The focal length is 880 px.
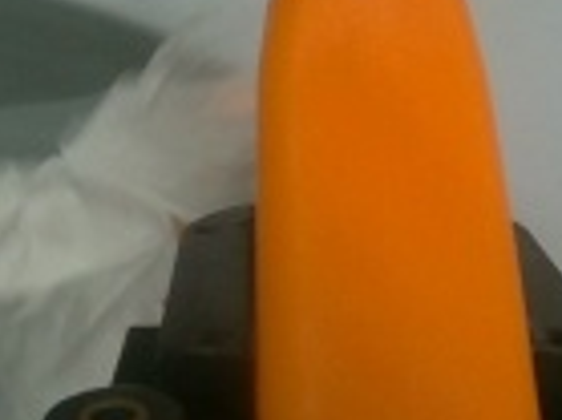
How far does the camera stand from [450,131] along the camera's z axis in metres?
0.086

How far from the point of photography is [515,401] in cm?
7.4

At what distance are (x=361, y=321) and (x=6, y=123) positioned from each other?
0.117m

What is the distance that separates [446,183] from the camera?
0.083 m

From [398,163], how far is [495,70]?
0.088 metres

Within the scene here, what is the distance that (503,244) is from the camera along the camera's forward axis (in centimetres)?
8.2

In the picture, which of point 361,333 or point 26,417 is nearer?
point 361,333

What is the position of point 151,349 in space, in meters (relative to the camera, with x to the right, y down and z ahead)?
(-0.013, 0.014, 0.088)

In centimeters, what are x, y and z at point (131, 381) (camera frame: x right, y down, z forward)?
(-1.5, 1.7, 8.5)

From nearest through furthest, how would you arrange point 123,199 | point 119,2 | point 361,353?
point 361,353 < point 123,199 < point 119,2

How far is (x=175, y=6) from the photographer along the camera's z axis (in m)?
0.182

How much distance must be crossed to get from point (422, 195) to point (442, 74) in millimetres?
15

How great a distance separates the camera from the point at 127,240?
0.156 metres

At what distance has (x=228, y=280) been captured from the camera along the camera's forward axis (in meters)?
0.091

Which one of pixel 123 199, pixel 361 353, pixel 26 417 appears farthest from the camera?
pixel 123 199

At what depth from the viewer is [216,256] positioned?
0.316 feet

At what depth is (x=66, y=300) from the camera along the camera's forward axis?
0.150 metres

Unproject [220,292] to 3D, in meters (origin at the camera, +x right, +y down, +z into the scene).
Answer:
(-0.006, 0.008, 0.088)

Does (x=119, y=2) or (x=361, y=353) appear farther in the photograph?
(x=119, y=2)

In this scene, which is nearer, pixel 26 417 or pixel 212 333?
pixel 212 333

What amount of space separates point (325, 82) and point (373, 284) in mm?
23
